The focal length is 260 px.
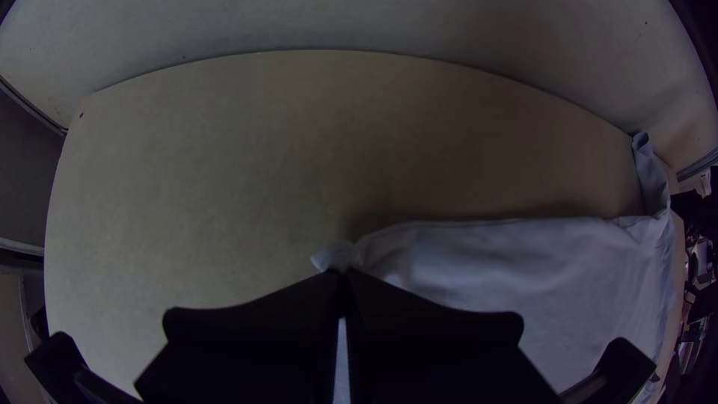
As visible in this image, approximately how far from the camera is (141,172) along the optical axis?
5.69 inches

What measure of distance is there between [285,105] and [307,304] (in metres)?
0.137

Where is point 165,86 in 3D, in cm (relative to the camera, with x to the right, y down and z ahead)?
(-14.9, -10.0, 16.3)

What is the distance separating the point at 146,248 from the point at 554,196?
0.984 feet

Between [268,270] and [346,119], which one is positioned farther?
[346,119]

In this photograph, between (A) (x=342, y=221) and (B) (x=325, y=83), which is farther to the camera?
(B) (x=325, y=83)

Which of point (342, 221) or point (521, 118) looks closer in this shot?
point (342, 221)

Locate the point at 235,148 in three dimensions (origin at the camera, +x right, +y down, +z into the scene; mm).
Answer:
(-67, -36, 151)

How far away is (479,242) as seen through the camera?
14.2 centimetres

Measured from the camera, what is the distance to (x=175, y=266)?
5.15 inches

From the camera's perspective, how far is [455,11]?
136 millimetres

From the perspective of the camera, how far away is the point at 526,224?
14.5 cm

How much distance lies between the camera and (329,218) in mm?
142

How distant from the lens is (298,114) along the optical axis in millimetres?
158

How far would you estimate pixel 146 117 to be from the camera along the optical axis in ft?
0.511

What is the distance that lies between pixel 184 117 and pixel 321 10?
12.7 centimetres

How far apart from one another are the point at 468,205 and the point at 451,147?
1.56 inches

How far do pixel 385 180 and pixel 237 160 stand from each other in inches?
3.56

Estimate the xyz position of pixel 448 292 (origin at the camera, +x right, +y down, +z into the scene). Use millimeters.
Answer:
(60, 50, 133)

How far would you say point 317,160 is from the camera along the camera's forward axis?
15.0 centimetres

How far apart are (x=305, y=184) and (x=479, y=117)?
136 millimetres
